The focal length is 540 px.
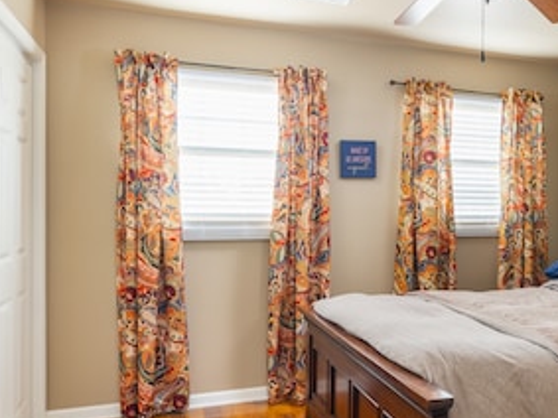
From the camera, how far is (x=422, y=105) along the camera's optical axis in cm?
397

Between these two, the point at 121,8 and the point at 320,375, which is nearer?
the point at 320,375

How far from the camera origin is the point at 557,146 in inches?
170

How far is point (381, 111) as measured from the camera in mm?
4025

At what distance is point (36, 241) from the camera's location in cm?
355

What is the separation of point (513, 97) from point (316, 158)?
1729 mm

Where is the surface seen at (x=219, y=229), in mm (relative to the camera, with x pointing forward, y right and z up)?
(3847, -357, -145)

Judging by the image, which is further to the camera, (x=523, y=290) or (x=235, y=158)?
(x=235, y=158)

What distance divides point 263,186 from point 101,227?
1043 mm

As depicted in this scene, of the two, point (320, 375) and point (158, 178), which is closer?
point (320, 375)

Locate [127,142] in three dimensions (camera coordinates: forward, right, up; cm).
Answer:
(367, -89, 41)

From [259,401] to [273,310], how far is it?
0.65 metres

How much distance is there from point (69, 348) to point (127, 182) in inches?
42.9

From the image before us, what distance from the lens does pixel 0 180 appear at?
299 centimetres

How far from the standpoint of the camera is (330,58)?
3.98 m

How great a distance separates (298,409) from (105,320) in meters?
1.37

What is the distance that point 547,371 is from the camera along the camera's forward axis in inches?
69.1

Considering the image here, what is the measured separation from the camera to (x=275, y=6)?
3.48 meters

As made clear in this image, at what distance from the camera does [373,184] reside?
403 centimetres

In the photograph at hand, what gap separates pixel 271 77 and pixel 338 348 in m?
2.06

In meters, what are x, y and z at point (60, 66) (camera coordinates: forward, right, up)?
(3.73, -1.29, 0.88)
